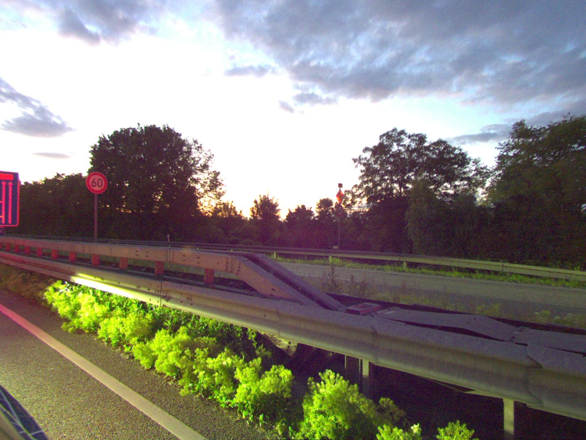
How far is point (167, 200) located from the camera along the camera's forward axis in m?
33.3

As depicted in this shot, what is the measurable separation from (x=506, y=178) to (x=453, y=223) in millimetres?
3182

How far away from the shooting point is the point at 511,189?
751 inches

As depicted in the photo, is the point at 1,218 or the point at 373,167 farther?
the point at 373,167

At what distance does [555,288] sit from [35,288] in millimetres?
13527

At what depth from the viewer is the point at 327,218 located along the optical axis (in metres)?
36.8

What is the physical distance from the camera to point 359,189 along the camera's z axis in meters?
36.8

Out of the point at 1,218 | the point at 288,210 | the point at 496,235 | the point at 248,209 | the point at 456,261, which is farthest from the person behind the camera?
the point at 288,210

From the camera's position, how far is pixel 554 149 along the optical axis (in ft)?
45.8

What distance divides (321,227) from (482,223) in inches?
787

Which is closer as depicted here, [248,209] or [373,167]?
[373,167]

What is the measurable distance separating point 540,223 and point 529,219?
0.50m

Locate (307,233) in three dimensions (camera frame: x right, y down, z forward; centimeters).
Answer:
(150, 133, 3672)

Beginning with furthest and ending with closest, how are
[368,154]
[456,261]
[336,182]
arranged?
[368,154]
[336,182]
[456,261]

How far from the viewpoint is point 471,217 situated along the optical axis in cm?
1749

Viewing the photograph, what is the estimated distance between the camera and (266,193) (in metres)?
42.9

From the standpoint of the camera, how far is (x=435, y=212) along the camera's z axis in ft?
64.1

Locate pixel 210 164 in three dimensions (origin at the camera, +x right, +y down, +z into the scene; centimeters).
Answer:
(-843, -553, 3761)

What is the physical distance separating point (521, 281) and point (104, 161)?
3807 centimetres

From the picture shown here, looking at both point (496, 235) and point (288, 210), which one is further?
point (288, 210)

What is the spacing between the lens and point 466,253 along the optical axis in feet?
56.4

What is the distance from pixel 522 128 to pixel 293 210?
2517 inches

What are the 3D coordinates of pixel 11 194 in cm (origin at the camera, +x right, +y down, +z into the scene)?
(-1731, -154, 2264)
